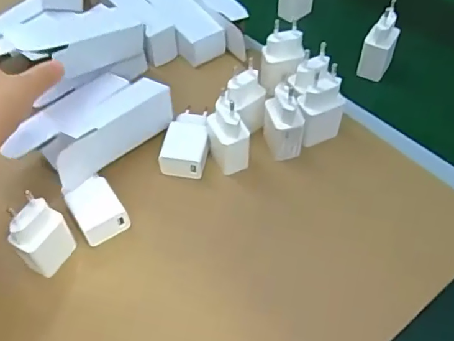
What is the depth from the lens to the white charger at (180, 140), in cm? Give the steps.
Opposite edges: (186, 110), (186, 178)
Actual size parallel to the image plane ≈ 6.5 cm
Size in pixels = 178 − 110 = 68 px
Focal length ≈ 480 px
Depth = focal length × actual size / size in pixels = 480 × 6.5 / 68 = 45.9 cm
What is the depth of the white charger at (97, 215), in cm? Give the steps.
Opposite edges: (82, 183), (113, 237)
Actual size parallel to the image plane ≈ 5.4 cm
Size in pixels = √((113 − 82)² + (237 − 183)²) = 62 px
Depth = focal length × actual size / size in pixels = 480 × 5.4 / 62 = 41.8 cm
